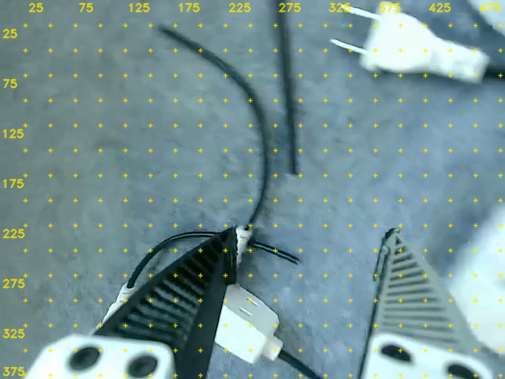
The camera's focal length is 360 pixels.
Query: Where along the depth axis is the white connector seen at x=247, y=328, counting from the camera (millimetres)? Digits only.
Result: 183
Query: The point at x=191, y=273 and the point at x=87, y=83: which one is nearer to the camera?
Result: point at x=191, y=273
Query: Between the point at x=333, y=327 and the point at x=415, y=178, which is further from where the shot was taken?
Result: point at x=333, y=327
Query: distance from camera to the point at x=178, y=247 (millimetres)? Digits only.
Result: 221
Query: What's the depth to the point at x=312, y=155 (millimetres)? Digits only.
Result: 170
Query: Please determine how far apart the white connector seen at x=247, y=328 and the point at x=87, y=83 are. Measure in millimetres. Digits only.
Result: 169
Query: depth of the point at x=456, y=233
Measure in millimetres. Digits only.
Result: 152
